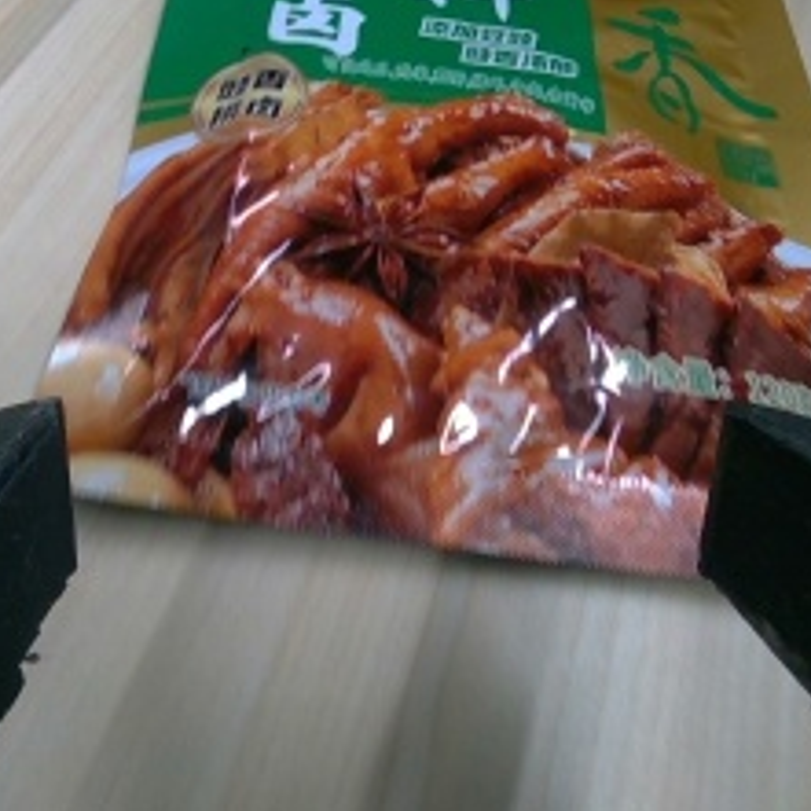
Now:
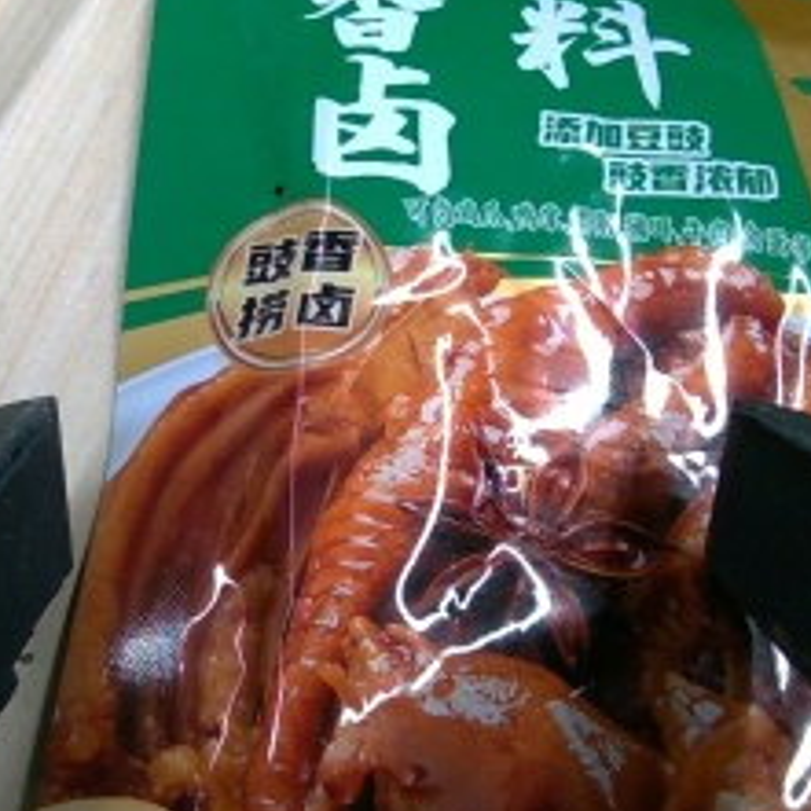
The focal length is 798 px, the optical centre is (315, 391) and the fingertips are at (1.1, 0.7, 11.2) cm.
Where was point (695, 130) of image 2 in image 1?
[527, 34]
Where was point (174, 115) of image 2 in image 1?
[184, 5]
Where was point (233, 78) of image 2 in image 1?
out of view
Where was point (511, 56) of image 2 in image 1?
out of view
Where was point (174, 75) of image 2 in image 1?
out of view
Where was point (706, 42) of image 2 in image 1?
out of view
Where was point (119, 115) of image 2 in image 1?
[149, 9]
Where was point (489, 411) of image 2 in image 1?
[363, 167]
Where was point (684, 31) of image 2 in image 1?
out of view
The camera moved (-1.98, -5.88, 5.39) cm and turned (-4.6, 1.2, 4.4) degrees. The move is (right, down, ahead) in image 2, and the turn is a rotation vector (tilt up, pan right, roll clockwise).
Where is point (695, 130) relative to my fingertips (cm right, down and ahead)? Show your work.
Same point in image 1: (527, 34)
Lens distortion: small
Corrected for the turn = (527, 34) rotated by (4.6, -1.2, -4.4) degrees = (486, -59)
Shift in x = 486 − 695 = -209 px
Pixels from centre = 486 − 315 = 171 px
Depth = (focal length × move right − pixels from centre × move ahead) ÷ shift = (798 × (-1.98) − 171 × 5.39) ÷ (-209) = (-1580.04 − 921.69) ÷ (-209) = -2501.73 ÷ (-209) = 12.0 cm
Right of the camera = (x − centre x) × depth ÷ focal length = (695 − 315) × 12.0 ÷ 798 = 5.7 cm
Down from the camera = (y − centre y) × depth ÷ focal length = (130 − 391) × 12.0 ÷ 798 = -3.9 cm
Offset = (right, down, depth) − fingertips = (5.7, -3.9, 12.0) − (1.1, 0.7, 11.2) = (4.6, -4.6, 0.8) cm
Between the fingers? no
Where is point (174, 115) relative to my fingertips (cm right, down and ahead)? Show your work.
Same point in image 1: (184, 5)
Lens distortion: small
Corrected for the turn = (184, 5) rotated by (4.6, -1.2, -4.4) degrees = (127, -67)
Shift in y = -67 − 115 = -182 px
Pixels from centre = -67 − 391 = -458 px
Depth = (focal length × move down − pixels from centre × move ahead) ÷ shift = (798 × (-5.88) − (-458) × 5.39) ÷ (-182) = (-4692.24 − (-2468.62)) ÷ (-182) = -2223.62 ÷ (-182) = 12.2 cm
Right of the camera = (x − centre x) × depth ÷ focal length = (174 − 315) × 12.2 ÷ 798 = -2.2 cm
Down from the camera = (y − centre y) × depth ÷ focal length = (115 − 391) × 12.2 ÷ 798 = -4.2 cm
Offset = (right, down, depth) − fingertips = (-2.2, -4.2, 12.2) − (1.1, 0.7, 11.2) = (-3.3, -4.9, 1.0) cm
Between the fingers? no
